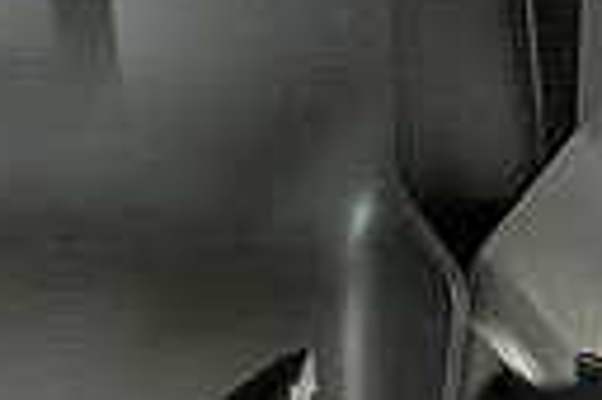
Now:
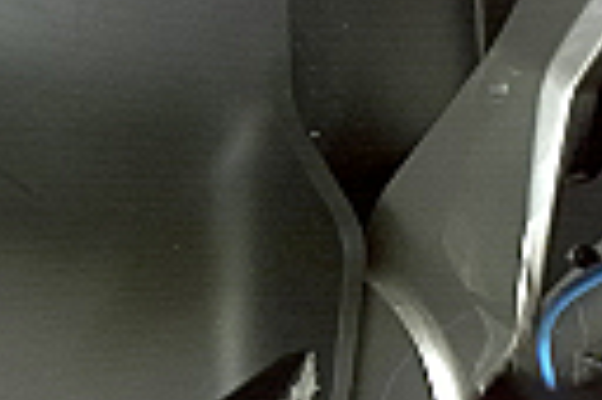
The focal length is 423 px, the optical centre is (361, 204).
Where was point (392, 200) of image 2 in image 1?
[491, 255]
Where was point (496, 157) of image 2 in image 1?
[585, 223]
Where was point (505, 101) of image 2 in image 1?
[592, 178]
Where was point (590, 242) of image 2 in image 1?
out of view
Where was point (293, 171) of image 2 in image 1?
[406, 234]
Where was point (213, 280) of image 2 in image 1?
[340, 326]
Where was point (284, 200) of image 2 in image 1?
[398, 258]
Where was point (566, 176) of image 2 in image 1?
out of view
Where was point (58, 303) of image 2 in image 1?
[235, 350]
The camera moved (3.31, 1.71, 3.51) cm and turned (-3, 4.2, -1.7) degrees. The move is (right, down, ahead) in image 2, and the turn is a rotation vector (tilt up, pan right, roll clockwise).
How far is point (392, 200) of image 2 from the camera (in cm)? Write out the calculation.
Same point in image 1: (491, 255)
Lens distortion: small
Without the rotation = (491, 255) rotated by (3, -4.2, 1.7) degrees = (456, 235)
Shift in x = 456 - 392 = 64 px
Pixels from centre = 456 - 361 = 95 px
Depth = (focal length * move right - pixels from centre * move ahead) / shift = (423 * 3.31 - 95 * 3.51) / 64 = (1400.13 - 333.45) / 64 = 1066.68 / 64 = 16.7 cm
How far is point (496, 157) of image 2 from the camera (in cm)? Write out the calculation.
Same point in image 1: (585, 223)
Lens distortion: small
Without the rotation = (585, 223) rotated by (3, -4.2, 1.7) degrees = (546, 207)
Shift in x = 546 - 496 = 50 px
Pixels from centre = 546 - 361 = 185 px
Depth = (focal length * move right - pixels from centre * move ahead) / shift = (423 * 3.31 - 185 * 3.51) / 50 = (1400.13 - 649.35) / 50 = 750.78 / 50 = 15.0 cm
